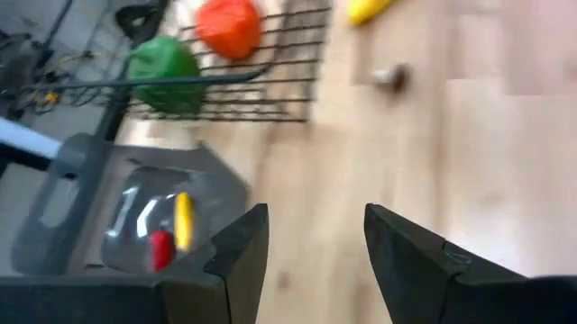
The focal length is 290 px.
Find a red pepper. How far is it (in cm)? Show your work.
Location: (229, 31)
Edges: (196, 29), (261, 29)
Span in pixels = 261 - 196 = 65 px
Physical span ≈ 7.5 cm
Distance = focal length · physical span / span in pixels = 290 · 7.5 / 65 = 33.5 cm
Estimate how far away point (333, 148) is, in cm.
28.4
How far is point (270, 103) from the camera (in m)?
0.328
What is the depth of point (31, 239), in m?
0.279
